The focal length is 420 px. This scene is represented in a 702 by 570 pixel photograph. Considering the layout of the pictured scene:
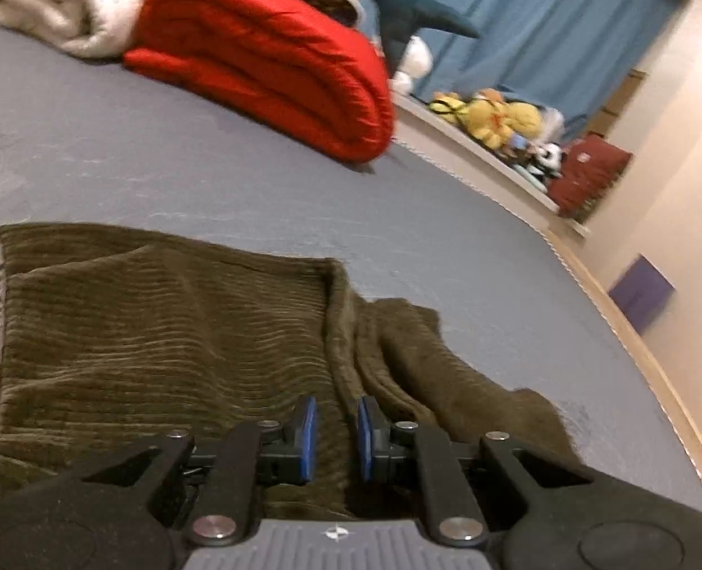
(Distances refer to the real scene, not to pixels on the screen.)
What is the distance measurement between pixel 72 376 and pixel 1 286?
0.08 meters

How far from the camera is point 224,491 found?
0.221 ft

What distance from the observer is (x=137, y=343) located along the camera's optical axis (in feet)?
0.76

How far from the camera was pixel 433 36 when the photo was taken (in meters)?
1.69

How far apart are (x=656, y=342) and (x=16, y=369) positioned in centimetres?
170.1

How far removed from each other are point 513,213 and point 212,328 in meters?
1.42

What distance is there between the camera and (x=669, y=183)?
136.0cm

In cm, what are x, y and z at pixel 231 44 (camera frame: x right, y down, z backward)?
(-22.2, -45.7, -66.9)

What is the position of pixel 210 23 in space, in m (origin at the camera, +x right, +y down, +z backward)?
(-0.256, -0.490, -0.633)

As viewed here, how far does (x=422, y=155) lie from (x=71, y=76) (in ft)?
3.61

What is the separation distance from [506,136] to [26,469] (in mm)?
1668

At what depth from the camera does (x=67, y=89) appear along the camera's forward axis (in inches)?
19.20

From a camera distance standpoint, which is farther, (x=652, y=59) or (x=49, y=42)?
(x=652, y=59)

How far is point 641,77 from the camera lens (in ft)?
5.20

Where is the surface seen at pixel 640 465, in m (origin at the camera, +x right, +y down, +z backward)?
(0.477, 0.287, -0.513)

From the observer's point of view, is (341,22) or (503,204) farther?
(503,204)

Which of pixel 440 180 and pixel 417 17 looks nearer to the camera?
pixel 417 17

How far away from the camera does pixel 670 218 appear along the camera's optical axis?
1333 mm

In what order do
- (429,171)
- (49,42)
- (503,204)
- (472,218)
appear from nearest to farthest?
(49,42) < (472,218) < (429,171) < (503,204)

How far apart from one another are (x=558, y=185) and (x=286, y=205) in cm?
134.7

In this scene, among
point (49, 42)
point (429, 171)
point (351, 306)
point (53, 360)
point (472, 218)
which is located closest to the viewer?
point (53, 360)

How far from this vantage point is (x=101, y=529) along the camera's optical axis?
0.166ft

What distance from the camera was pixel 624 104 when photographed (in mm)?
1661
